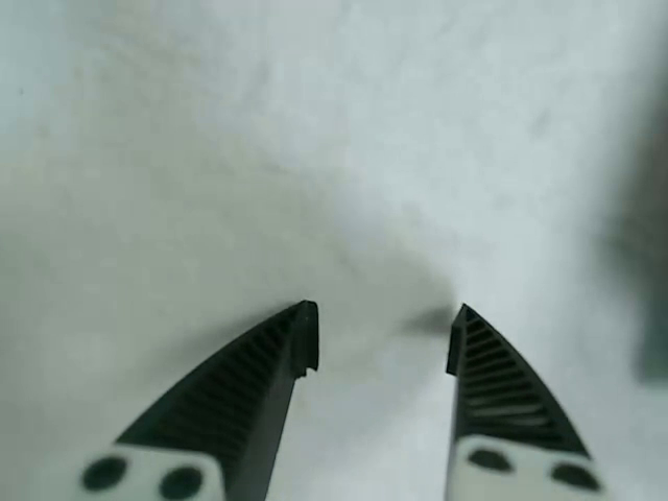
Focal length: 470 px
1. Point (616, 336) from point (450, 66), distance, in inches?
3.2
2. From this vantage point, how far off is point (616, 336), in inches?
4.9
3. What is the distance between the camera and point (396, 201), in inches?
4.7
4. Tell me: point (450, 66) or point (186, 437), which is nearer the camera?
point (186, 437)
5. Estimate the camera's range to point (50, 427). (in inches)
4.8
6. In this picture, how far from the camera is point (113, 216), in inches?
4.7
